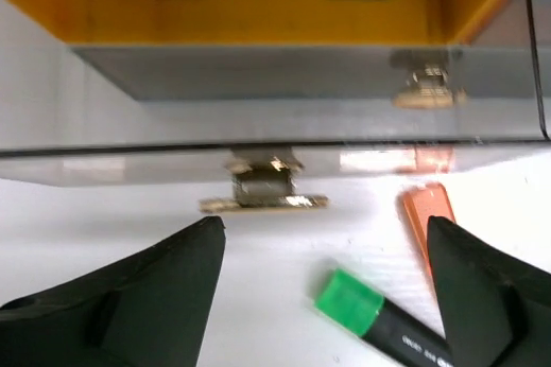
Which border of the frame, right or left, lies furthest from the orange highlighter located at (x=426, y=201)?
left
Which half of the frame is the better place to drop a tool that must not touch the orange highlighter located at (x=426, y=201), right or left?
left
